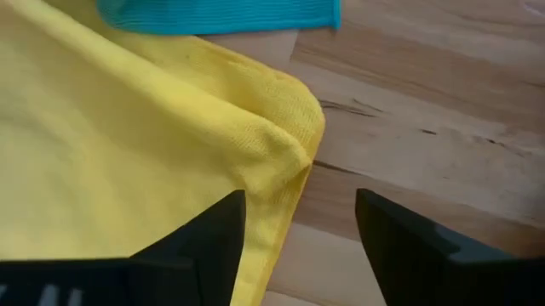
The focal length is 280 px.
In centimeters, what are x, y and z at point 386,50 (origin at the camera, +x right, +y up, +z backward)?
(6.6, 6.3, -16.6)

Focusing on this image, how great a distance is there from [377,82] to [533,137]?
101mm

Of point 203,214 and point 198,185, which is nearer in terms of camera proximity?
point 203,214

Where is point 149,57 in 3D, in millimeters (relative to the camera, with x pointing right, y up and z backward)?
(-81, 62, -175)

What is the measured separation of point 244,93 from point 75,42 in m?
0.115

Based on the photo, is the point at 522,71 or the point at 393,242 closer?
the point at 393,242

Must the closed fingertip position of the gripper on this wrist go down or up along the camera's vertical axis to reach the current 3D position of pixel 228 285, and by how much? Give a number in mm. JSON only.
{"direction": "down", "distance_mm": 20}

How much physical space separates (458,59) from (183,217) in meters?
0.200

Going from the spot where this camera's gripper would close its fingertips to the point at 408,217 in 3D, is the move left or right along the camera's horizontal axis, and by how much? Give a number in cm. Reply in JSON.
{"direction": "right", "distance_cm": 2.8}

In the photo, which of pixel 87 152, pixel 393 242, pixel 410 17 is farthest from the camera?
pixel 87 152

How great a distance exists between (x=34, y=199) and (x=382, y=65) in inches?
9.82

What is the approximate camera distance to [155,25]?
170 millimetres

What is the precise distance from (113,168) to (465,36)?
23.7 cm

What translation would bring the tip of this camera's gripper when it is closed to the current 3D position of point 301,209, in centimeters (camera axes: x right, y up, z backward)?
(0.6, -1.8, -7.2)

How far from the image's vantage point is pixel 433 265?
6.2 cm

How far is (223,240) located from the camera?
0.075 m

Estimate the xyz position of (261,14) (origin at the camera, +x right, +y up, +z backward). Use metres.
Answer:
(-0.009, 0.085, -0.167)

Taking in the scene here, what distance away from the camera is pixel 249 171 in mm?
173

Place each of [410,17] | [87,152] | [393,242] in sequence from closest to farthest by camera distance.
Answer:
1. [393,242]
2. [410,17]
3. [87,152]

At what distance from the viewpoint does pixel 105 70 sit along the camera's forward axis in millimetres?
177

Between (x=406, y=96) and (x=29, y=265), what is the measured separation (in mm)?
181

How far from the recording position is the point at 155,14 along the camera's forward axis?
0.555 feet

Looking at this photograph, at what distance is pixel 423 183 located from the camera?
175 millimetres

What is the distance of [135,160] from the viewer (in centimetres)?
18.3

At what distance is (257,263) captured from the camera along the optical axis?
184 millimetres

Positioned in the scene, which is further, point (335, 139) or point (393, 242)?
point (335, 139)

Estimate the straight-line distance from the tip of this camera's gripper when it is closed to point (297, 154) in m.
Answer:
0.058
